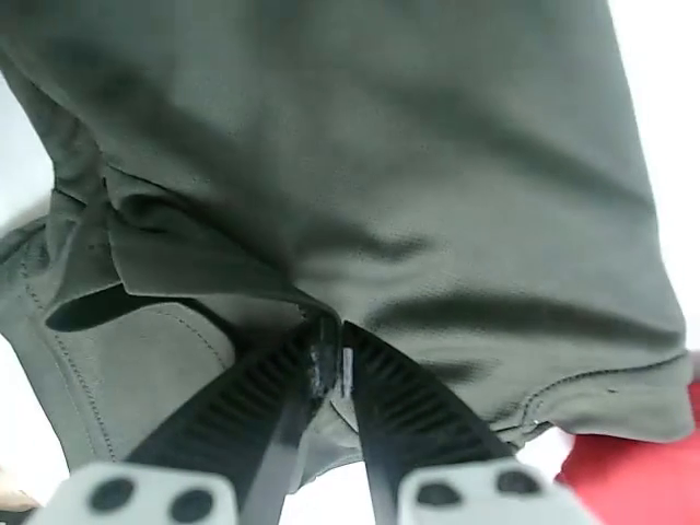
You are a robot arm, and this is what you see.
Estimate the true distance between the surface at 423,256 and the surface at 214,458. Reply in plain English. The surface at 423,256 and the surface at 214,458 sit about 8.1 cm from each other.
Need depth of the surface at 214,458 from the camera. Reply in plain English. The surface at 214,458 lies at roughly 8.2 cm from the camera.
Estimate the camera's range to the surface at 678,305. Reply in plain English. The camera sees the surface at 678,305 at a depth of 15.1 cm.
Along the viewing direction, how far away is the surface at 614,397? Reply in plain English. The surface at 614,397 is at a depth of 15.7 cm.
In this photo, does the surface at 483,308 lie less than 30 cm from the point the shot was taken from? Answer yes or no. Yes
